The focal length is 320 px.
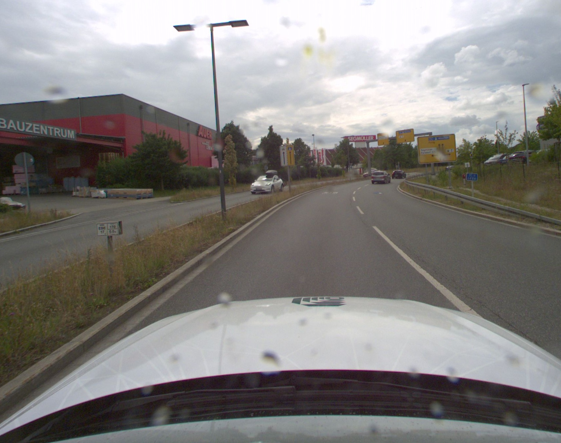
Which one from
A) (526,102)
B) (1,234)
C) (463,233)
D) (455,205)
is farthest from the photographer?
(526,102)

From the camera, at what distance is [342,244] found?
704cm

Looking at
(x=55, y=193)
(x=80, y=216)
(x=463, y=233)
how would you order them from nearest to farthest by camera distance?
(x=463, y=233), (x=80, y=216), (x=55, y=193)

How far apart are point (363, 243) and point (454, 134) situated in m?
19.1

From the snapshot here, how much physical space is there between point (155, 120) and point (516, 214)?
4624 centimetres

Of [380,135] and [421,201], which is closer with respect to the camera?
[421,201]

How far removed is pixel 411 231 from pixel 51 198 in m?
31.9

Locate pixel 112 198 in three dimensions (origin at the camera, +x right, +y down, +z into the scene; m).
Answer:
(-14.25, -2.14, 29.20)

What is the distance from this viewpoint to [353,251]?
6383mm

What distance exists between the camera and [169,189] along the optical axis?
3538 cm

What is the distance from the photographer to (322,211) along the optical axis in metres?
13.1

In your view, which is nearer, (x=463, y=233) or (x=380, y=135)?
(x=463, y=233)

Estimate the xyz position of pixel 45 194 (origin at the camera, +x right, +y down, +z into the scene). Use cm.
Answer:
(-2508, -316, 3742)

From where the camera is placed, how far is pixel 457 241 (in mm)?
6898

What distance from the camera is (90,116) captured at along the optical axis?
129 ft

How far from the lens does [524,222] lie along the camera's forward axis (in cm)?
831

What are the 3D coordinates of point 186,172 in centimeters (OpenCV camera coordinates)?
(-1061, -573, 3778)

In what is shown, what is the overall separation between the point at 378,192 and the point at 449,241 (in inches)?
703

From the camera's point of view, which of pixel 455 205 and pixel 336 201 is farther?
pixel 336 201

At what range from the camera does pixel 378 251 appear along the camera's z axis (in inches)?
253

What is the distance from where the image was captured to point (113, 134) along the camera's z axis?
39.1 m

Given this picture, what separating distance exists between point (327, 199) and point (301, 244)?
40.6ft

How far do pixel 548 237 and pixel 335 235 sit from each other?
492 cm
